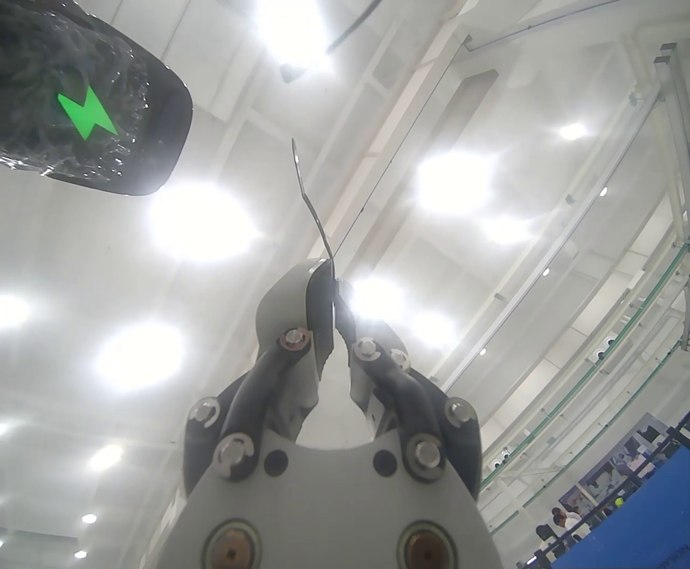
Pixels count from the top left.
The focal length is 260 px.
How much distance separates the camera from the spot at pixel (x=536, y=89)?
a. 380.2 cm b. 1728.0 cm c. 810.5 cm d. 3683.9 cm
a.
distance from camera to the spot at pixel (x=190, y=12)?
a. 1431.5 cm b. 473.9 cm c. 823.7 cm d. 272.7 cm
d.
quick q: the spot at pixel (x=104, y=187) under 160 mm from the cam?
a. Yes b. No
b.
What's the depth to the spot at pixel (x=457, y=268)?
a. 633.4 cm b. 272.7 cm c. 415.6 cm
c.
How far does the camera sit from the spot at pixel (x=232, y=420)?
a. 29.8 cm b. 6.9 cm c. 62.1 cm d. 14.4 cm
b.
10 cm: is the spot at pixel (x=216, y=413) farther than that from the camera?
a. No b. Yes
a.
